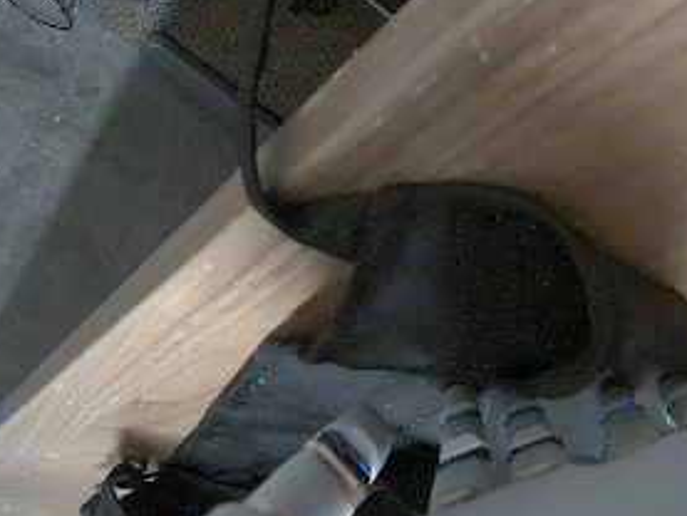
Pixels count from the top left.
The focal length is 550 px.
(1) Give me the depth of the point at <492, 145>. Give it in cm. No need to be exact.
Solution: Approximately 11 cm.
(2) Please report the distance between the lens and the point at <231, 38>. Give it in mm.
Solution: 1326 mm from the camera.
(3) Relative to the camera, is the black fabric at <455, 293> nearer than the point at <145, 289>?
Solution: Yes
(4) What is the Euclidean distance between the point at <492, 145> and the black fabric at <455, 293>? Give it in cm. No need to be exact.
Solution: About 3 cm apart.
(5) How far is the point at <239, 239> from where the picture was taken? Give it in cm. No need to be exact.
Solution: Estimated at 16 cm.
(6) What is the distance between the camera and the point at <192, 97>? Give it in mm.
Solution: I'd say 1354 mm.
